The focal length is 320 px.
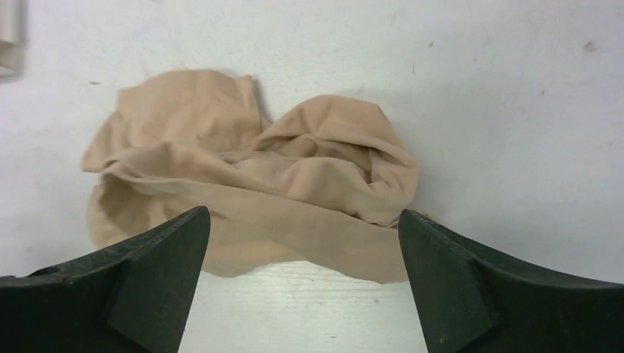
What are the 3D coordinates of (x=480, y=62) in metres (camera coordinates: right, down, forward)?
(0.156, -0.103, 0.289)

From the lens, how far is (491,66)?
0.940 feet

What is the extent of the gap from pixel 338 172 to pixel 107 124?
11.41 inches

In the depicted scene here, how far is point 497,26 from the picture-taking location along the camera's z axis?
0.29m

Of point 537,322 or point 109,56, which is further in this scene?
point 109,56

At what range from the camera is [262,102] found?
13.24 inches

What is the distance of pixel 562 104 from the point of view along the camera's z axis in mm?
272

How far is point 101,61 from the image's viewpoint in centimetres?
38.7

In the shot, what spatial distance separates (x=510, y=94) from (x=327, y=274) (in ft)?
0.77

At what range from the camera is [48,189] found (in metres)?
0.39

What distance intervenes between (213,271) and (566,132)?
13.31 inches

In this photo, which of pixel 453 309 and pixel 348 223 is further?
pixel 348 223

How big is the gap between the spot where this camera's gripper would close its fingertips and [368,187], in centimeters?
10.3

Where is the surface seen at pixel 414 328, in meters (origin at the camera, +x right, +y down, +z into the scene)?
(0.096, 0.139, 0.290)

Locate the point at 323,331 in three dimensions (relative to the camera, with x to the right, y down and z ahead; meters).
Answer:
(0.013, 0.151, 0.308)

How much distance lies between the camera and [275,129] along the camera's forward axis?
0.28 m

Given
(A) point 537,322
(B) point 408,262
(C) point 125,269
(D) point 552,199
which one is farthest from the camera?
(D) point 552,199

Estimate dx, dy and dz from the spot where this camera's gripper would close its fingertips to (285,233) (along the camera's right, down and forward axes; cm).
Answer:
(-1.5, 2.4, 8.5)

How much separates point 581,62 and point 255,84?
29.8cm

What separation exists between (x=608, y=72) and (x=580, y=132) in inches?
2.13

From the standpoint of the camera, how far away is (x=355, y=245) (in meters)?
0.24

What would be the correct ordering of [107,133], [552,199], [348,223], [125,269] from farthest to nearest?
[107,133] → [552,199] → [348,223] → [125,269]

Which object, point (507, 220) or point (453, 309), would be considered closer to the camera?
point (453, 309)

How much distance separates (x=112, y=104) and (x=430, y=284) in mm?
406

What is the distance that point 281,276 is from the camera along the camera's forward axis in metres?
0.32

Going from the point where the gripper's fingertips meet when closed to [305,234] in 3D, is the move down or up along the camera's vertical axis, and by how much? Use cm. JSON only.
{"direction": "down", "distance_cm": 2.5}

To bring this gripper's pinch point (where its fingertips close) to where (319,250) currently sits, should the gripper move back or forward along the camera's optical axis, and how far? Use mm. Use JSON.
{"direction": "forward", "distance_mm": 90}
